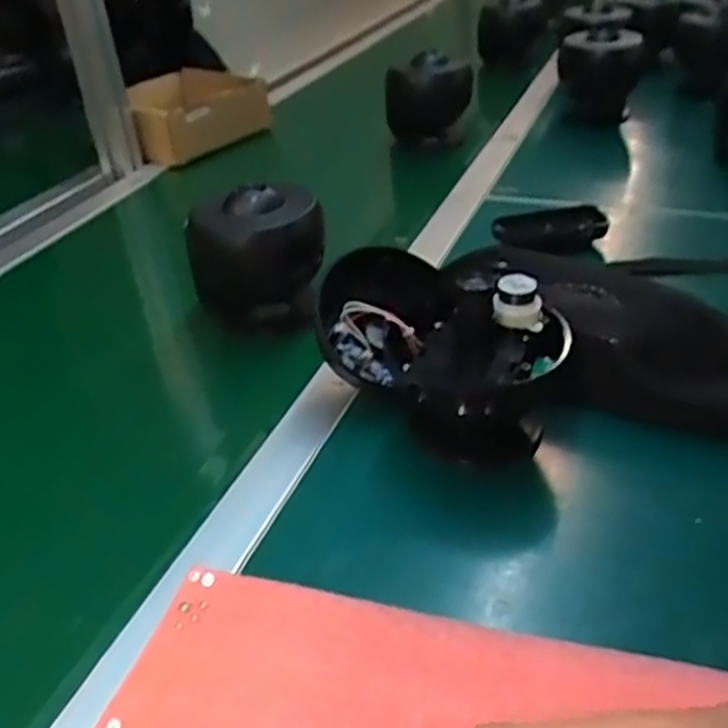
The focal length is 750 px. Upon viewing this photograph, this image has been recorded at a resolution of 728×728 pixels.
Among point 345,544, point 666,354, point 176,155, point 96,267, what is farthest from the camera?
point 96,267

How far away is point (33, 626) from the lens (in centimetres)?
148.7

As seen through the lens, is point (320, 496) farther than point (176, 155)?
No

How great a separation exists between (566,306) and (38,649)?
4.522 ft

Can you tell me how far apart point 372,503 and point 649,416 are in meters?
0.197

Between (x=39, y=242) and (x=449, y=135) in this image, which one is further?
(x=449, y=135)

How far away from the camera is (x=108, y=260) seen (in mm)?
1406

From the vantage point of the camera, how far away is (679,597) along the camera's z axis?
393mm

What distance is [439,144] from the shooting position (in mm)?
1060

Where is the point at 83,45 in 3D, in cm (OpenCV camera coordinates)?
(-35.2, -40.0, 94.6)

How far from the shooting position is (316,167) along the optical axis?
47.63 inches

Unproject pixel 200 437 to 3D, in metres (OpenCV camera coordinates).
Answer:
(-0.290, 0.131, 1.338)

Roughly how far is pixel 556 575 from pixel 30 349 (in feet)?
4.248

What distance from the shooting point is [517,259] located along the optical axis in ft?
1.854

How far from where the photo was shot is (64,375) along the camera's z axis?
148.1 centimetres

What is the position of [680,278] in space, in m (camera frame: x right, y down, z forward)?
(0.272, -0.073, 0.648)

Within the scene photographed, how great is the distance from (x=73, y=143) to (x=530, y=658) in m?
1.690

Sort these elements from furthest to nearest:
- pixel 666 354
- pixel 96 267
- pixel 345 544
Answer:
pixel 96 267 > pixel 666 354 > pixel 345 544

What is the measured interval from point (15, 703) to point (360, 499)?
1.329 metres

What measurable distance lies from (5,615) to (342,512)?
4.257 ft

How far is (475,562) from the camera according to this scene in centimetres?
42.4

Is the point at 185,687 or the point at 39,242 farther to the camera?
the point at 39,242

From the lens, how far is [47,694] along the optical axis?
4.824ft
